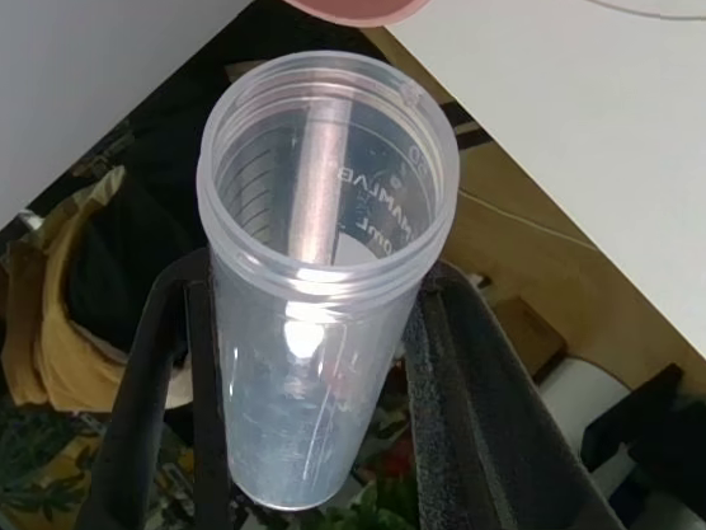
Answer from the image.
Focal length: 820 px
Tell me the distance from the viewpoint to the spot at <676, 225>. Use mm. The camera is 356mm from the spot at <676, 225>.
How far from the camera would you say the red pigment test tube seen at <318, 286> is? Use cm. I'd estimate 10.4cm.
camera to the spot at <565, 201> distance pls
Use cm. That's 40.4cm.
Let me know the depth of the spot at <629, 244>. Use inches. Close to 15.4in.
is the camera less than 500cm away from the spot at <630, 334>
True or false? True
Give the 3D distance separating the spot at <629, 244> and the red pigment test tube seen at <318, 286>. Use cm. My estimate is 31.4cm.
